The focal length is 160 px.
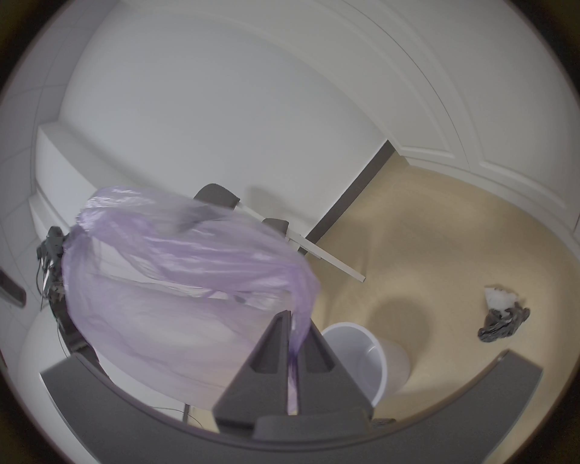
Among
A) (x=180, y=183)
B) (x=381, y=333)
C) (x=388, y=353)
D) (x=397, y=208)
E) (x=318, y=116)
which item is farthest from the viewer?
(x=180, y=183)

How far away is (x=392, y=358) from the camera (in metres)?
0.232

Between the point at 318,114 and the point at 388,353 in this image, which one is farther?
the point at 318,114

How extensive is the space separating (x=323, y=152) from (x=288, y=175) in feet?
0.778

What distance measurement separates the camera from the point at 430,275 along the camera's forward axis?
383mm

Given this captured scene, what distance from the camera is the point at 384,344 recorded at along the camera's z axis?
10.44 inches

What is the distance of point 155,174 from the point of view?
2.580ft

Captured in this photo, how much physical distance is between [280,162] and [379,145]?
0.613 metres

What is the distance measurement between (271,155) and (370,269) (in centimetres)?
76.2

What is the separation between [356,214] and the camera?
87.3cm

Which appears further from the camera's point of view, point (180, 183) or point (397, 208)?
point (180, 183)

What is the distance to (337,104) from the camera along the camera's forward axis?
681 millimetres

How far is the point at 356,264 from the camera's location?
692 mm

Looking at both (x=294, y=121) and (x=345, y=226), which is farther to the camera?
(x=345, y=226)

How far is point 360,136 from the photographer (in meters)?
0.767

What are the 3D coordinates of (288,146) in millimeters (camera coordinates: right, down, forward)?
(-4, -471, 790)

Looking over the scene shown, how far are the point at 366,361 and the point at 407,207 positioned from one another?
628 mm

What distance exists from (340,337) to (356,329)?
0.089 metres

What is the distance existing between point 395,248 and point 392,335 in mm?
328

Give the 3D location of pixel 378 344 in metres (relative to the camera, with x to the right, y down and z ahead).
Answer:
(0.171, 0.216, 0.236)

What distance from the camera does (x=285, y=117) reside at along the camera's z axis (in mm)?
713

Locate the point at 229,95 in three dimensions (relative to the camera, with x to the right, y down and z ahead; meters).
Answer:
(-0.321, -0.730, 0.628)

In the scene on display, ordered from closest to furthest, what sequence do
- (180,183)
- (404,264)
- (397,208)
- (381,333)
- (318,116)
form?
1. (381,333)
2. (404,264)
3. (397,208)
4. (318,116)
5. (180,183)
